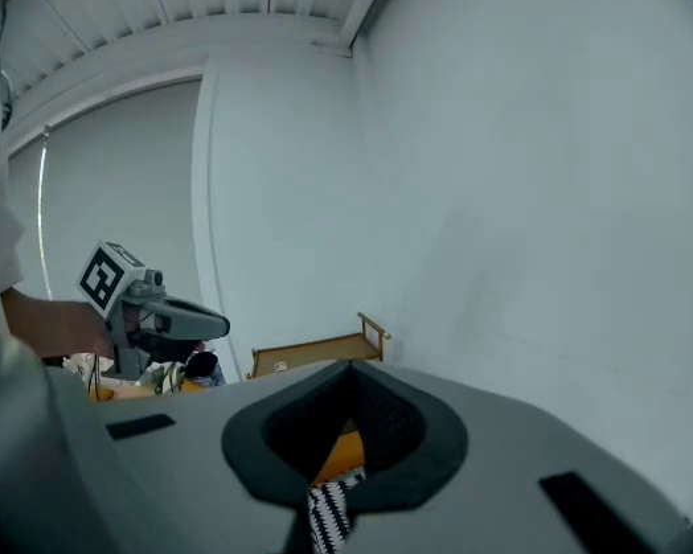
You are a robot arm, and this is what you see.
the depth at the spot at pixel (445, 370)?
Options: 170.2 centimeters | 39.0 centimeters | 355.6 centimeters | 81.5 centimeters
81.5 centimeters
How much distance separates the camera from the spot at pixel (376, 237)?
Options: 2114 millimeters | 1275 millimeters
1275 millimeters
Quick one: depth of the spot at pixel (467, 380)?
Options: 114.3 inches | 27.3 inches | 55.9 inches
27.3 inches
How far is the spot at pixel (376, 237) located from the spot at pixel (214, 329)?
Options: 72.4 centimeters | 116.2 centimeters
116.2 centimeters
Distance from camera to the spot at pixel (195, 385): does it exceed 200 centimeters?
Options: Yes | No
No
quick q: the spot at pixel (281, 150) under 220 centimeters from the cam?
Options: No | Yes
Yes
